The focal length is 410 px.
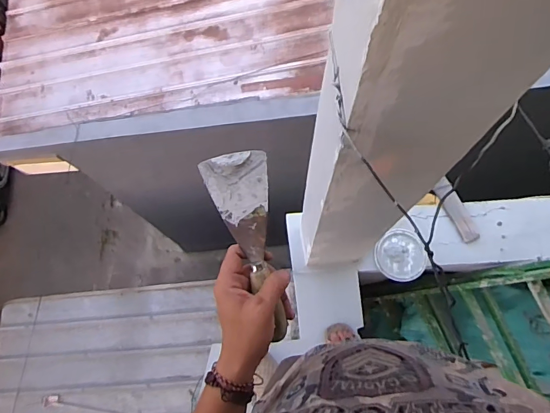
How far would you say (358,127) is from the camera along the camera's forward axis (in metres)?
0.491

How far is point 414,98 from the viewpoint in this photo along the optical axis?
0.443 meters

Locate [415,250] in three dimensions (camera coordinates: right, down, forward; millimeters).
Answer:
(489, 152, 1445)

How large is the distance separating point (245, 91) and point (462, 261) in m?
1.935

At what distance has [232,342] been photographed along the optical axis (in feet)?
1.364

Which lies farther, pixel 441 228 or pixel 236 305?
pixel 441 228

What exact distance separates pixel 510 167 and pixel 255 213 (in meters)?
1.887

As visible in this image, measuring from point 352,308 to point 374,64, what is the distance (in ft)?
3.916

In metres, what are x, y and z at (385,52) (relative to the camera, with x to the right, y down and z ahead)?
(0.097, -0.135, 0.362)

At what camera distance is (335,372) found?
0.401m

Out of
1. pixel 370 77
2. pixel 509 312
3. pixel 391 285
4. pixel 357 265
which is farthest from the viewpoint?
pixel 391 285

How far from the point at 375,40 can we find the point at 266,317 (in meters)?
0.270

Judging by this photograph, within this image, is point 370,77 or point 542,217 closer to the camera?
point 370,77

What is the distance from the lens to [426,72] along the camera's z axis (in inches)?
15.59

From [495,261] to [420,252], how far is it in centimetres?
28.0

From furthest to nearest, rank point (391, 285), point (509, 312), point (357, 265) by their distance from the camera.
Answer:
point (391, 285) > point (509, 312) > point (357, 265)

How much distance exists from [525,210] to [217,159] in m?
1.426

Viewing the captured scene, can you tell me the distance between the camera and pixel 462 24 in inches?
13.10

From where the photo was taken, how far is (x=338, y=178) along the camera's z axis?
654 mm

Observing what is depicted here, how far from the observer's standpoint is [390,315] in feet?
6.994

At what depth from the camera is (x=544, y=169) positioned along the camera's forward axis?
1923 millimetres

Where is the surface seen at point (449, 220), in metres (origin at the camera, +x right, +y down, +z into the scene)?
(0.624, 0.051, 1.479)
